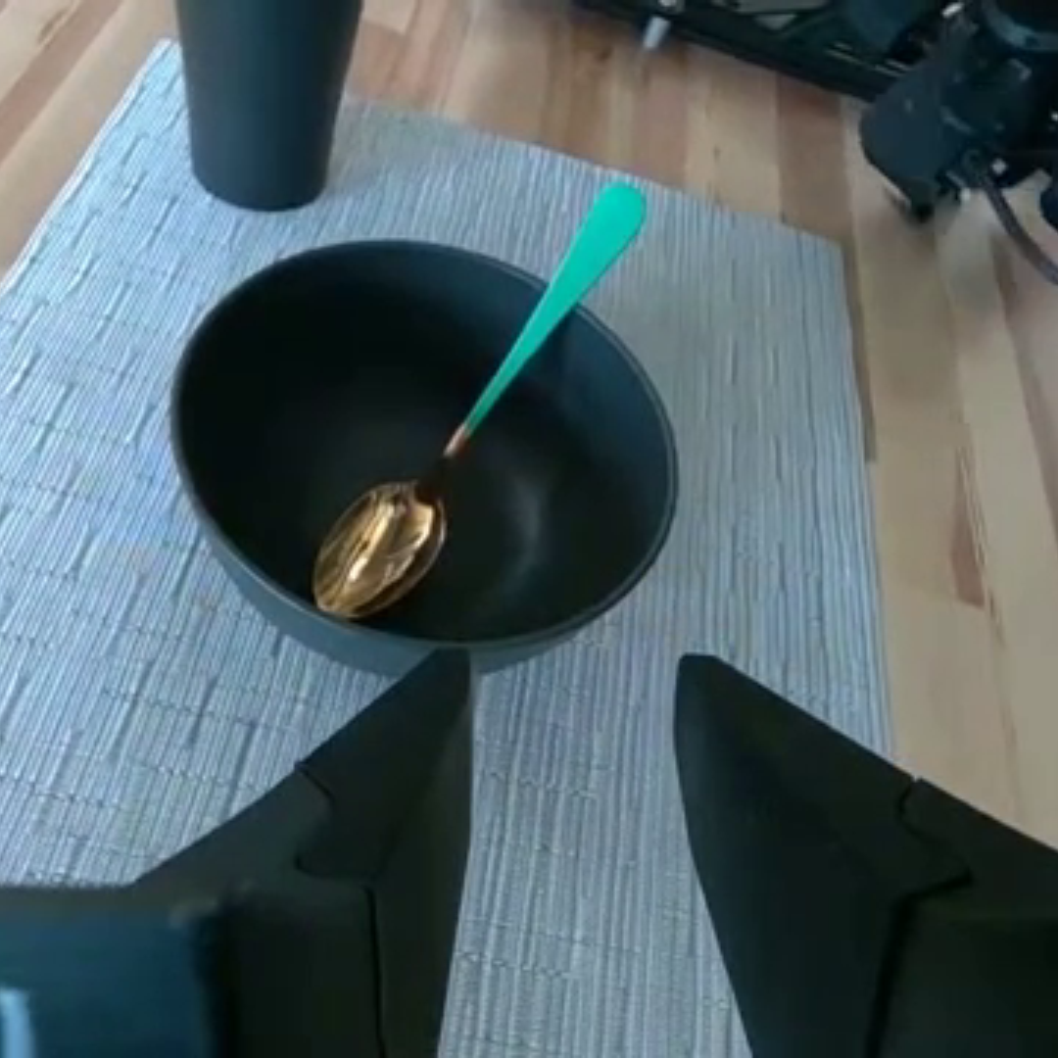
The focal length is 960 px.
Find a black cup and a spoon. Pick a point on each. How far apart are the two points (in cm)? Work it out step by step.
Black cup: pixel (242, 74), depth ≈ 36.5 cm
Spoon: pixel (377, 553), depth ≈ 31.2 cm
Gap in the image plane ≈ 19.4 cm
Depth gap = 36.5 - 31.2 = 5.3 cm
Distance = sqrt(gap in the image plane^2 + depth gap^2) = sqrt(19.4^2 + 5.3^2) = 20.1 cm
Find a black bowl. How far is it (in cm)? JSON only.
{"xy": [345, 354], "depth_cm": 33.8}
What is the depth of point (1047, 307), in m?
0.55
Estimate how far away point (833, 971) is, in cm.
6.9
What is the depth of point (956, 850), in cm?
6.3
